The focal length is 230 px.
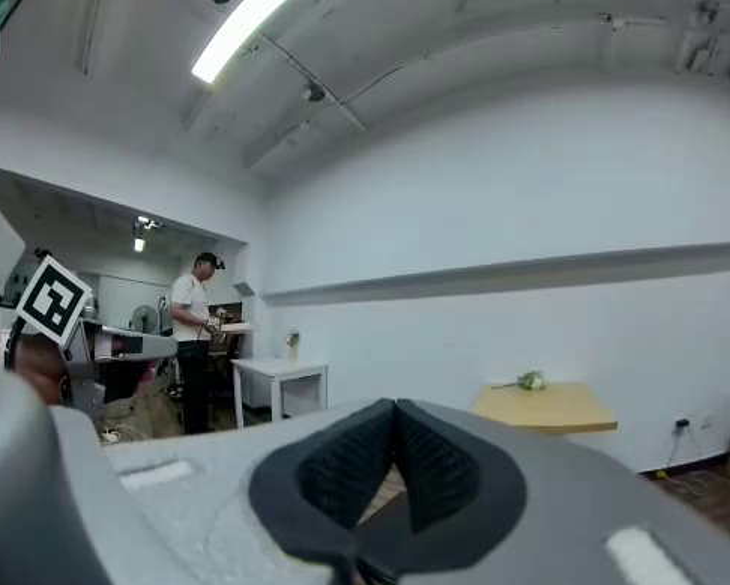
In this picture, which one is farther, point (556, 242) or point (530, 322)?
point (530, 322)

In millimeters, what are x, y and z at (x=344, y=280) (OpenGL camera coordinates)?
(-177, 104, -1979)

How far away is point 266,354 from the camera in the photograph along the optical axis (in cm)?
281.2

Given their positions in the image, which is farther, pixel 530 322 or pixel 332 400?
pixel 332 400

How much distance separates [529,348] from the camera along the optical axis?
3.859 ft

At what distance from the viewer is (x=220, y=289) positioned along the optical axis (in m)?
3.906

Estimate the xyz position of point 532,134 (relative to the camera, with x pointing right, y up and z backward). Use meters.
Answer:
(1.156, 1.138, -1.145)

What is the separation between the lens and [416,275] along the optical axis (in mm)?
1631

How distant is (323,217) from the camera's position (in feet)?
7.474

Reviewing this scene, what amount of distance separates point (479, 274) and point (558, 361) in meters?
0.769

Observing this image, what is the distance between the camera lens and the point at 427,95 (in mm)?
1660

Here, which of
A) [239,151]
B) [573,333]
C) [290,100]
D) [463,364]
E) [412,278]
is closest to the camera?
[573,333]

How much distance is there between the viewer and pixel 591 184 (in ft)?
2.975

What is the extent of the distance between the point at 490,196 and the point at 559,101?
3.402 feet

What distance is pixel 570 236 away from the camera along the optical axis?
3.236ft

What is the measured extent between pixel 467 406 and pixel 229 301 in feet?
12.369

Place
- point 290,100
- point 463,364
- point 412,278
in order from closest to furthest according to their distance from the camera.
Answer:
point 463,364 → point 412,278 → point 290,100

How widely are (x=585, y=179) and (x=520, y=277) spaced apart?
78.2cm

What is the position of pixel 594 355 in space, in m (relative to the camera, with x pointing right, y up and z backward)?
(1.339, -0.392, -0.923)

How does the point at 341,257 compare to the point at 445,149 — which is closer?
the point at 445,149

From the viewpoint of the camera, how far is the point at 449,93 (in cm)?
158.7

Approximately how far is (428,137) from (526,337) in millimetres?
1754

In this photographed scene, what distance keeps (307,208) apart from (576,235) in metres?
2.498
